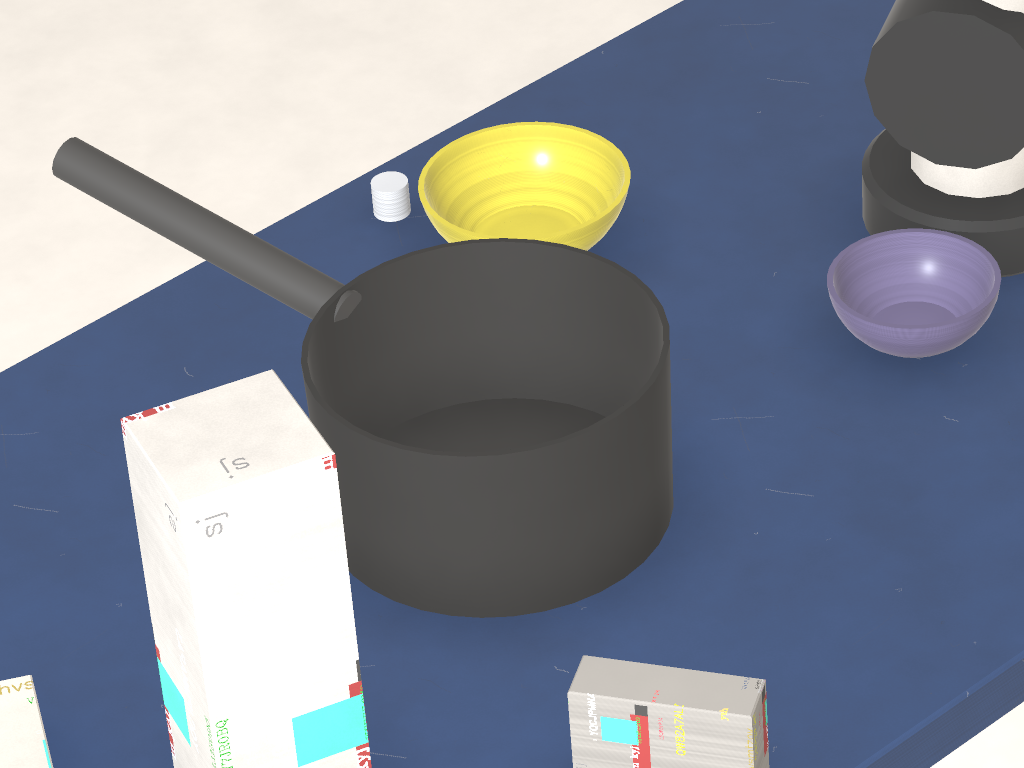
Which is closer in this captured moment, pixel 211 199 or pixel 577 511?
pixel 577 511

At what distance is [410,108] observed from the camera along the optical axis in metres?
3.407

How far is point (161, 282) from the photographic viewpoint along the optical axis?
3231 mm

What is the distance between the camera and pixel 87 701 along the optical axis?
187.9cm

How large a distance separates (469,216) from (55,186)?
4.083ft

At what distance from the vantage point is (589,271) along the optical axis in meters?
1.973

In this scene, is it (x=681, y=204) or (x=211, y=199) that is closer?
(x=681, y=204)

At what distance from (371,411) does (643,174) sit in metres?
0.261

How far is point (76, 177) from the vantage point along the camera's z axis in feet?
6.615

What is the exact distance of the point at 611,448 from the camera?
1874 mm

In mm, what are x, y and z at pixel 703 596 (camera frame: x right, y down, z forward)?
(88, 97, 1910)

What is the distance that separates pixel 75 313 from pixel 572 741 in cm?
148.4

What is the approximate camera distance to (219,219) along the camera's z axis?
1990 mm

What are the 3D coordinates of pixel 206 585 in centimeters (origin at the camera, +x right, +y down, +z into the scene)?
(-12.4, 8.2, 169.8)

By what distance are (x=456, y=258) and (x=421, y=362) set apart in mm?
58

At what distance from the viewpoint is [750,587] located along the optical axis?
191.2cm

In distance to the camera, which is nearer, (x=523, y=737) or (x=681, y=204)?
(x=523, y=737)
